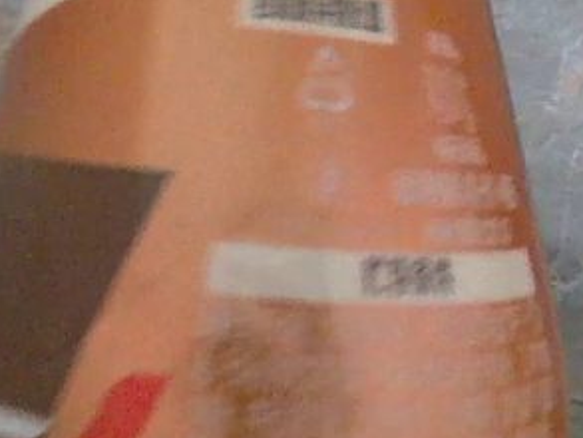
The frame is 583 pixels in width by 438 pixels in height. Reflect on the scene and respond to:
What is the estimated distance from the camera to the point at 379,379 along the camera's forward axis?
0.189 ft

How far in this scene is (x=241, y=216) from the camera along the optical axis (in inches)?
2.16

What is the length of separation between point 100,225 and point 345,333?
19 millimetres

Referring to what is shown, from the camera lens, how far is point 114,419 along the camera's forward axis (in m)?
0.05

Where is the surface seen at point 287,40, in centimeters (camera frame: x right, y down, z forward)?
(0.0, -1.3, 5.7)

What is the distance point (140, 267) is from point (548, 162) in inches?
2.55

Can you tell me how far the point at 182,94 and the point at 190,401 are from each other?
22 mm

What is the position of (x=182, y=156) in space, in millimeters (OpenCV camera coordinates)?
(-8, -4, 54)

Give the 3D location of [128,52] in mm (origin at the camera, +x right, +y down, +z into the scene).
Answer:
(-12, -12, 56)

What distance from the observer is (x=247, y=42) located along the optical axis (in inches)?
2.23

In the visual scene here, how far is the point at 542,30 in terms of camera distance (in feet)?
0.32

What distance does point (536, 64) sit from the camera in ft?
0.32

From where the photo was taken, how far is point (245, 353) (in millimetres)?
55

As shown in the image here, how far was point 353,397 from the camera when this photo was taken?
0.06m

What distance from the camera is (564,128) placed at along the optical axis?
10.0 cm
